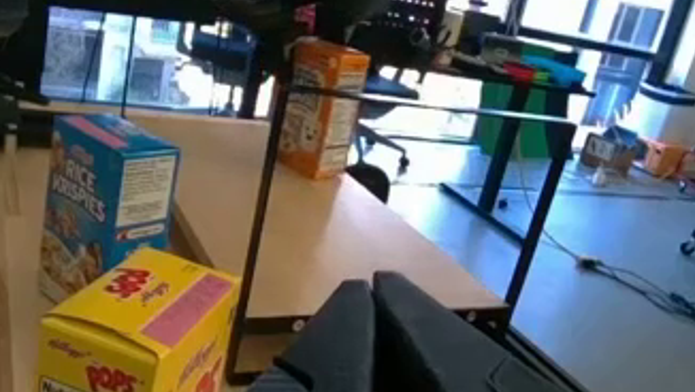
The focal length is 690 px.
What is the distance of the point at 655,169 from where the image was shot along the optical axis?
5.10 metres

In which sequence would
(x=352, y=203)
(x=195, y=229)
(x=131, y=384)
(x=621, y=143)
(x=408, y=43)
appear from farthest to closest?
1. (x=621, y=143)
2. (x=408, y=43)
3. (x=352, y=203)
4. (x=195, y=229)
5. (x=131, y=384)

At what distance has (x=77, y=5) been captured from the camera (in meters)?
1.08

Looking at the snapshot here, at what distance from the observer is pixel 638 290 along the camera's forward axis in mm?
3061

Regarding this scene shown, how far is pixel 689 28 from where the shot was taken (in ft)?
15.63

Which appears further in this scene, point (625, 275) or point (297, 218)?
point (625, 275)

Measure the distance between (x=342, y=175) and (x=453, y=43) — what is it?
2209 millimetres

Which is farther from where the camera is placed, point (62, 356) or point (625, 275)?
point (625, 275)

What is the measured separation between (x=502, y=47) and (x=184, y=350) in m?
3.12

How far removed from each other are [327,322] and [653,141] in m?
5.40

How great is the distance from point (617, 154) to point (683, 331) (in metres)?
2.44

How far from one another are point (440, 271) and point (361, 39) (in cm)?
211.0

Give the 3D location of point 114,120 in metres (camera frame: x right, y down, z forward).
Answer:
(-0.146, -0.047, 0.421)

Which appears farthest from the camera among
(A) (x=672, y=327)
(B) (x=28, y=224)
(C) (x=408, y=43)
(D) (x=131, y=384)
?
(A) (x=672, y=327)

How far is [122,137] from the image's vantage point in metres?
0.40

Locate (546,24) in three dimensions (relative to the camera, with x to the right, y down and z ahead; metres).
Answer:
(1.277, -1.112, 4.511)

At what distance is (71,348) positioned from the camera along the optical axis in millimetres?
219

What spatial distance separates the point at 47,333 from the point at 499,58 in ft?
10.03

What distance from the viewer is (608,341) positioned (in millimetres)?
2525

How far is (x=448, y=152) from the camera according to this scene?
177.33 inches

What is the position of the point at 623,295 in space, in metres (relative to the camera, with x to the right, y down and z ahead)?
(1.149, 0.412, 2.969)

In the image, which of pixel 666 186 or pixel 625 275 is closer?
pixel 625 275

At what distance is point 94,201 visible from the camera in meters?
0.40
